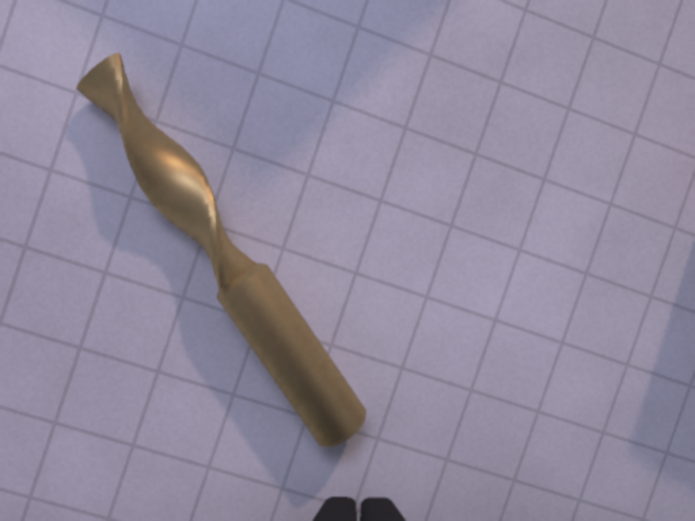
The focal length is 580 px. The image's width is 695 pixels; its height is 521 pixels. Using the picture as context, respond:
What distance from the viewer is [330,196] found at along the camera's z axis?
0.11m

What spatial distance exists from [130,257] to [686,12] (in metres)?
0.12

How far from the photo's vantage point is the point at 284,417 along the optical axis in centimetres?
11.6

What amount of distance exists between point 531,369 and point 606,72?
63 mm

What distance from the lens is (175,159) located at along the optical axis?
10.4cm

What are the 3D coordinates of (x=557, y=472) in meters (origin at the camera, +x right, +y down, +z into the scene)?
(0.044, 0.045, 0.122)

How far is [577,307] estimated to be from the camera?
4.75 inches

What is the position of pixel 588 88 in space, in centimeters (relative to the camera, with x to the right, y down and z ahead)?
(4.9, -3.5, 11.8)

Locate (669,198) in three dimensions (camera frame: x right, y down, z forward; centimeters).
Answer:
(6.7, -1.3, 12.1)

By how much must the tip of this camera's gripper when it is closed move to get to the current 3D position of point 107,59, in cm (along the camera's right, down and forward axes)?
(-4.3, -8.5, -1.5)

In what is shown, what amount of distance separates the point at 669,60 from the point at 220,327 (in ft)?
0.35

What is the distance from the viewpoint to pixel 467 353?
0.12m

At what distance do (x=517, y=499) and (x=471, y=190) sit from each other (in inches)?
2.56

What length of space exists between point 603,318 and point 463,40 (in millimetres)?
64

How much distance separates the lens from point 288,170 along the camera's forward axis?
113 millimetres

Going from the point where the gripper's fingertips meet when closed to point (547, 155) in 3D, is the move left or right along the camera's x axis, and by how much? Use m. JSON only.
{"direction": "right", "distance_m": 0.039}

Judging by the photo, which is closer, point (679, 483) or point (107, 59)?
point (107, 59)

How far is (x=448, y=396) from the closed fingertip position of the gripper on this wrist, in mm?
29

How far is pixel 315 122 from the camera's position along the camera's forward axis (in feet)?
0.37

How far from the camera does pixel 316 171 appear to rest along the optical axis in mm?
114

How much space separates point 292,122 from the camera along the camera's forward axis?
0.11 metres

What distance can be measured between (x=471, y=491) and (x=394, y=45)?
0.301ft
